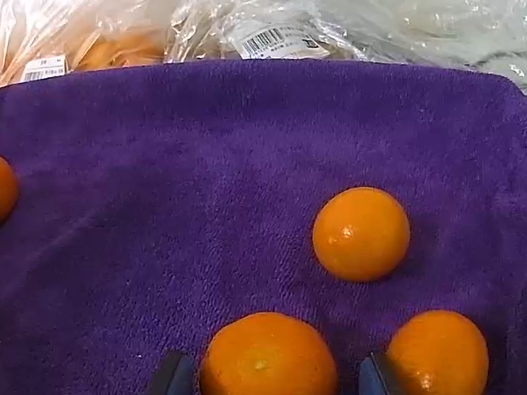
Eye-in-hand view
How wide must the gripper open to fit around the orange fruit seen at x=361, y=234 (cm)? The orange fruit seen at x=361, y=234: about 3.3 centimetres.
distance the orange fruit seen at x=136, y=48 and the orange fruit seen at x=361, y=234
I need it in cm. approx 22.9 centimetres
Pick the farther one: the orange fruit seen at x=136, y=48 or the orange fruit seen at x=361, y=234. The farther one is the orange fruit seen at x=136, y=48.
